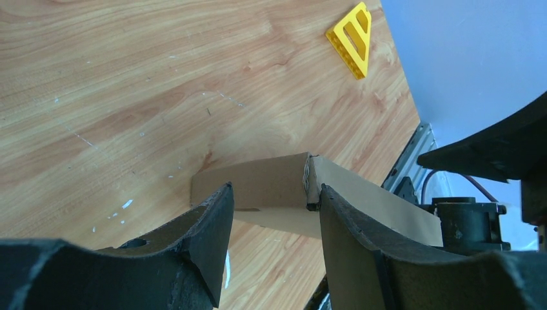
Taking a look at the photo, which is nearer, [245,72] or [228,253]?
[228,253]

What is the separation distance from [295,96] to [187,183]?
0.580ft

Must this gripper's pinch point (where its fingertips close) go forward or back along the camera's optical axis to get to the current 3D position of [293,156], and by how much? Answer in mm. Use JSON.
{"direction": "forward", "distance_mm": 25}

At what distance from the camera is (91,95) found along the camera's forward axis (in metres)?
0.197

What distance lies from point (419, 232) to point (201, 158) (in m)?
0.200

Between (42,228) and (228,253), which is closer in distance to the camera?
(42,228)

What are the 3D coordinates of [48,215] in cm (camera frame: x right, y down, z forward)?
(-14.5, 3.6, 17.4)

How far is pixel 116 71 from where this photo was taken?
21.0cm

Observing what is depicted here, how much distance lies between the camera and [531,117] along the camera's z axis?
0.580 feet

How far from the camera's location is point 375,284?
0.063m

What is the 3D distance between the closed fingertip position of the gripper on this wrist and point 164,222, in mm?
121

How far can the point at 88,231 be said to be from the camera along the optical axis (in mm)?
187

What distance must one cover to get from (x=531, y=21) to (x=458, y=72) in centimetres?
13.1

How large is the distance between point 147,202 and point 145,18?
0.151 m

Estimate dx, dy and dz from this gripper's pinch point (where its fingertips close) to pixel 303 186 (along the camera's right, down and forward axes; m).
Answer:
(0.016, 0.000, 0.015)

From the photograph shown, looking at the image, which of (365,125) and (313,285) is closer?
(313,285)

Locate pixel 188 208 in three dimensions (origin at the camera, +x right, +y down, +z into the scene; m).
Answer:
(-0.077, 0.043, 0.237)

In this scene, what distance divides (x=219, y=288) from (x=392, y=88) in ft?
1.742

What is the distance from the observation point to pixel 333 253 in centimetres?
10.8

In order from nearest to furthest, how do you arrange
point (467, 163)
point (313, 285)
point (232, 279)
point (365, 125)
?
point (467, 163)
point (232, 279)
point (313, 285)
point (365, 125)

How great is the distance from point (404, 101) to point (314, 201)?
1.672 ft

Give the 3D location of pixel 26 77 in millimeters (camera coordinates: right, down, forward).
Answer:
(-159, -50, 174)

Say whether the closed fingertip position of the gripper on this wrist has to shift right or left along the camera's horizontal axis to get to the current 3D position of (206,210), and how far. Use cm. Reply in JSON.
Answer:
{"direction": "left", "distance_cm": 2.6}

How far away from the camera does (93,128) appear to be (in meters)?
0.195

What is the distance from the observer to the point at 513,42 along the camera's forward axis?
0.507m

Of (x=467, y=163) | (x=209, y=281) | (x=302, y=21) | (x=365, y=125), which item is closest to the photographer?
(x=209, y=281)

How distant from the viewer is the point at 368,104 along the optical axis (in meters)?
0.471
